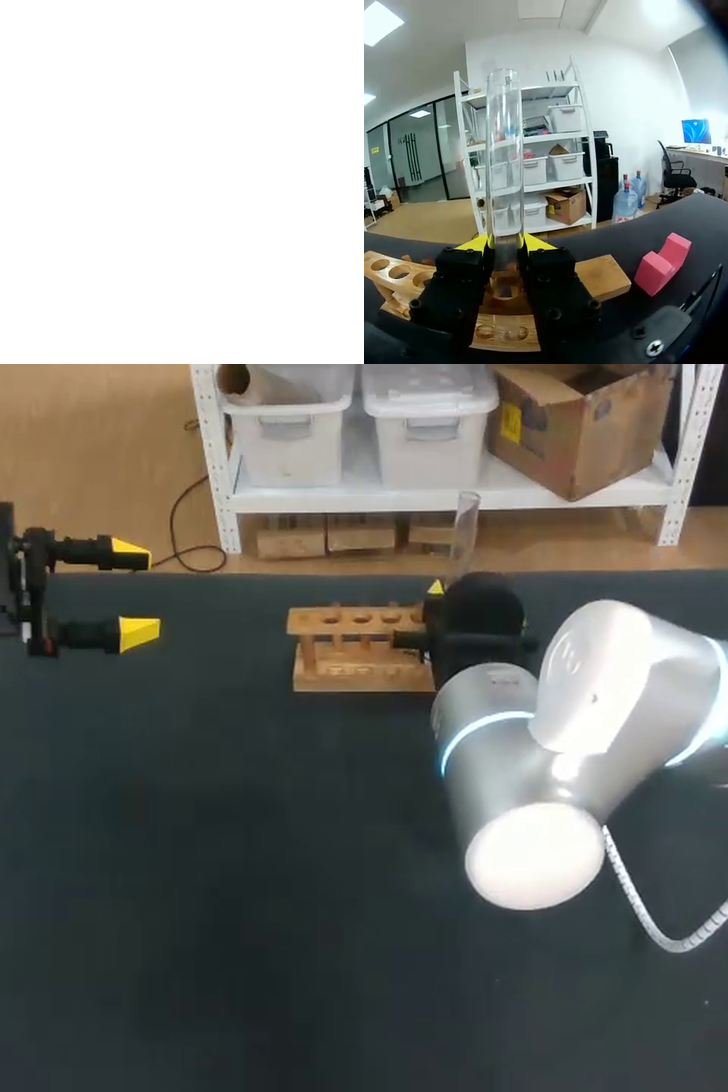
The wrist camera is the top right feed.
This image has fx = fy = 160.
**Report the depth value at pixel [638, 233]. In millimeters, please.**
256 mm

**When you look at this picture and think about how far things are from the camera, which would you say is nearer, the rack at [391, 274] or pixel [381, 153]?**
the rack at [391, 274]

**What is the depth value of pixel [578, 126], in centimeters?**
132.2 cm

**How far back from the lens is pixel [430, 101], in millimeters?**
2486 mm

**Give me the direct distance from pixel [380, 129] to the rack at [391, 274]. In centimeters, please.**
493.0 cm

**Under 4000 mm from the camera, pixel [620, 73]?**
yes

